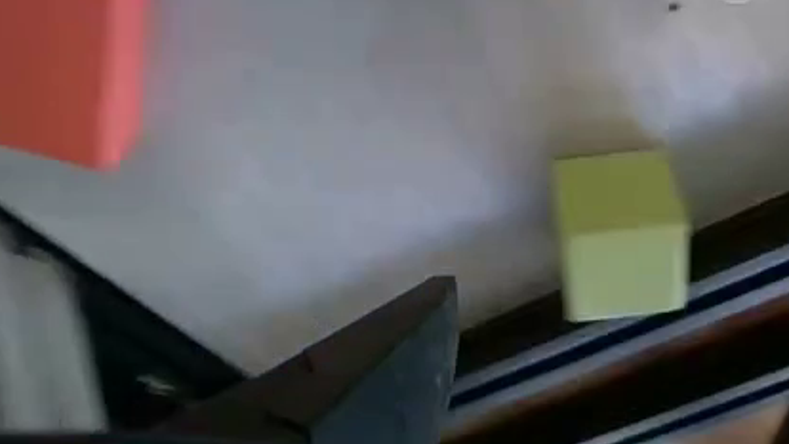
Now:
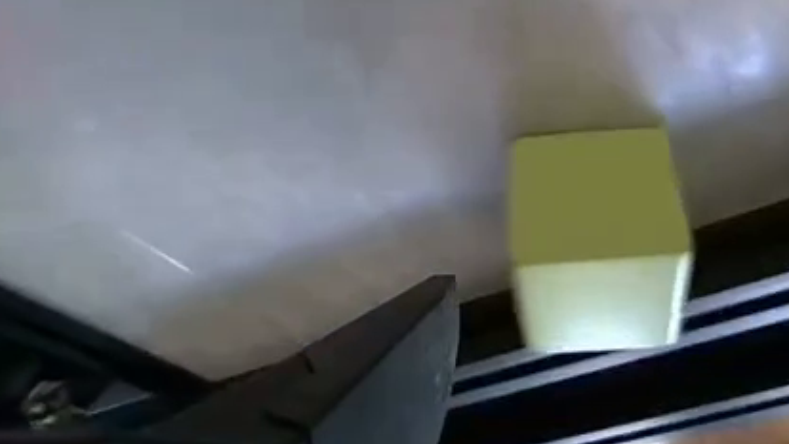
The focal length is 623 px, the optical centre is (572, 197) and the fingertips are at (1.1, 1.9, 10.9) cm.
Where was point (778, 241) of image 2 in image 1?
[755, 229]
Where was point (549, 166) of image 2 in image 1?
[582, 175]
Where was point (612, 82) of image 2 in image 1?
[624, 116]
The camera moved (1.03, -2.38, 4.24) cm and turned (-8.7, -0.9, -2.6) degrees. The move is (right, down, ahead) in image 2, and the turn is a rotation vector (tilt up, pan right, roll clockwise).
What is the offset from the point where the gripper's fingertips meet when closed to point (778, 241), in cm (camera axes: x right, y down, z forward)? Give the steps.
In image 1: (755, 229)
Lens distortion: small
Without the rotation = (755, 229) rotated by (8.7, 0.9, 2.6) degrees = (767, 143)
Disparity in y = 143 - 241 = -98 px
Pixels from centre = 143 - 197 = -54 px
Depth = (focal length * move down - pixels from centre * move ahead) / disparity = (623 * (-2.38) - (-54) * 4.24) / (-98) = (-1482.74 - (-228.96)) / (-98) = -1253.78 / (-98) = 12.8 cm
Right of the camera = (x - centre x) * depth / focal length = (778 - 572) * 12.8 / 623 = 4.2 cm
Down from the camera = (y - centre y) * depth / focal length = (241 - 197) * 12.8 / 623 = 0.9 cm
From the fingertips = (right, down, depth) - fingertips = (4.2, 0.9, 12.8) - (1.1, 1.9, 10.9) = (3.1, -1.0, 1.9) cm
If I closed now, would that point be between the fingertips? no
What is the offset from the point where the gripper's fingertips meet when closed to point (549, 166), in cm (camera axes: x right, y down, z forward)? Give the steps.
In image 1: (582, 175)
Lens distortion: small
Without the rotation = (582, 175) rotated by (8.7, 0.9, 2.6) degrees = (595, 80)
Disparity in y = 80 - 166 = -86 px
Pixels from centre = 80 - 197 = -117 px
Depth = (focal length * move down - pixels from centre * move ahead) / disparity = (623 * (-2.38) - (-117) * 4.24) / (-86) = (-1482.74 - (-496.08)) / (-86) = -986.66 / (-86) = 11.5 cm
Right of the camera = (x - centre x) * depth / focal length = (549 - 572) * 11.5 / 623 = -0.4 cm
Down from the camera = (y - centre y) * depth / focal length = (166 - 197) * 11.5 / 623 = -0.6 cm
From the fingertips = (right, down, depth) - fingertips = (-0.4, -0.6, 11.5) - (1.1, 1.9, 10.9) = (-1.5, -2.5, 0.6) cm
If I closed now, would that point be between the fingertips? no
